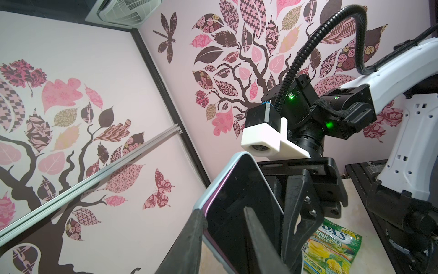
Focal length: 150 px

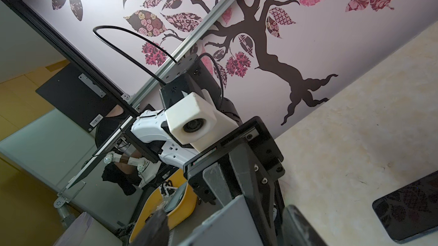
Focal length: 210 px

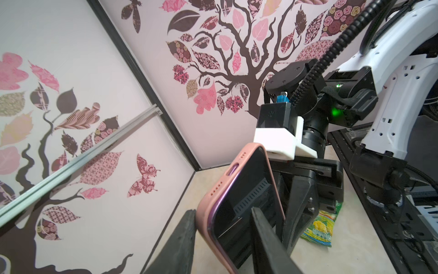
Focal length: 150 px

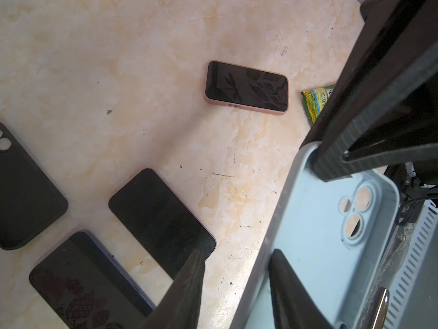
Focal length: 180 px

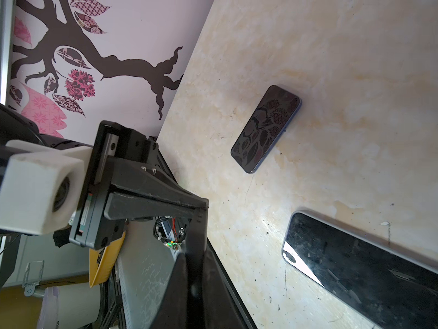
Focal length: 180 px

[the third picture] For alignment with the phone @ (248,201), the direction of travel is right.
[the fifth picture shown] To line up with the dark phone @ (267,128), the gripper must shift right.
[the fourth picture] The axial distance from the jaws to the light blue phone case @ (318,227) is 1.6 cm.
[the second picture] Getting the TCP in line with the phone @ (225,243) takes 0.2 cm to the right and 1.1 cm down.
